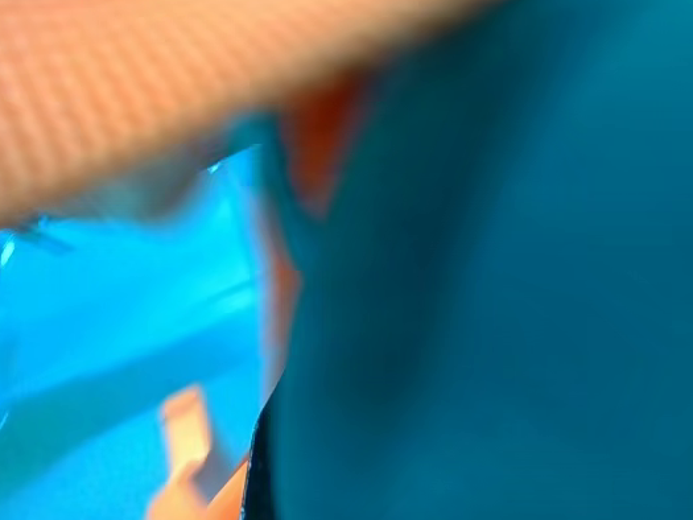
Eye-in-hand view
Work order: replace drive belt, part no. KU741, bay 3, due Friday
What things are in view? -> A blurry ridged orange object at the top left, a large dark teal surface on the right, a bright blue surface behind, and some orange shapes near the bottom.
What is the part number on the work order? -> The part number is KU741.
Camera-to-spot at (485,48) range? -> around 6.7cm
is the camera less than 10cm away from the point @ (176,50)
Return a boolean. -> true
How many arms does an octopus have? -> Eight.
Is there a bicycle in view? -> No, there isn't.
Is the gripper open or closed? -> It's not possible to tell, because the view is too close and blurry to make out the jaws clearly.
